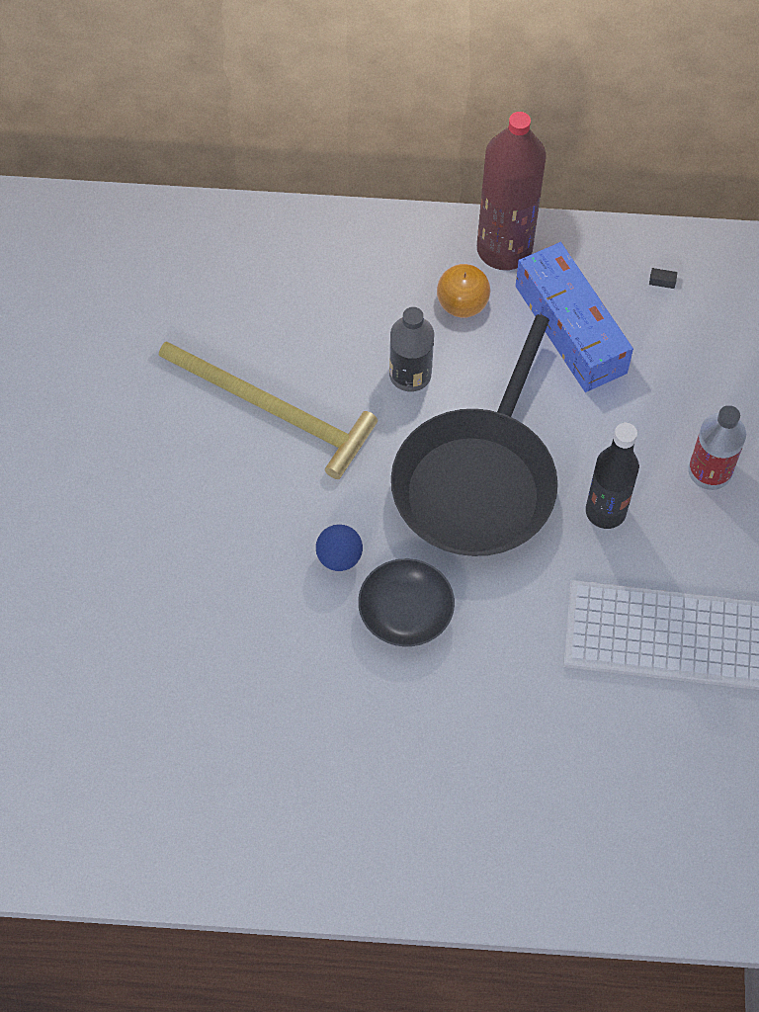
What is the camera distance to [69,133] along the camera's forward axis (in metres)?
3.15

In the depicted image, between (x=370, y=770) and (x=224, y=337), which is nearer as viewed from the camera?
(x=370, y=770)

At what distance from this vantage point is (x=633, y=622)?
2.67 metres

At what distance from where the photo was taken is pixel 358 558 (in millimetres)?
2689

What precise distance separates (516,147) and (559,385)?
14.47 inches

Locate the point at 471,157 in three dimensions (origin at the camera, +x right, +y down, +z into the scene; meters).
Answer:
(0.152, -0.572, 3.132)

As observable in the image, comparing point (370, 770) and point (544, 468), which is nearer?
point (370, 770)

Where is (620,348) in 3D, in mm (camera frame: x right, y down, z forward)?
(354, -232, 2811)

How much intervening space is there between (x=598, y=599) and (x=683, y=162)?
0.83 m

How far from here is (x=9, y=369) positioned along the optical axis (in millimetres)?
2868

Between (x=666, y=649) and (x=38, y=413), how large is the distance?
0.98 metres

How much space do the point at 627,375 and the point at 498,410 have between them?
22.1cm

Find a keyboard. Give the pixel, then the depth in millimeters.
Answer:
(662,634), 2663 millimeters

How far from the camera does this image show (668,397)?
9.376 feet

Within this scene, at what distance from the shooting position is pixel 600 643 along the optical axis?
265.6 cm

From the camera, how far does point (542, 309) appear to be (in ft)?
9.45

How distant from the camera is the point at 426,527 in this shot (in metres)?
2.75

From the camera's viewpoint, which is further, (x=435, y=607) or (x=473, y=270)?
(x=473, y=270)
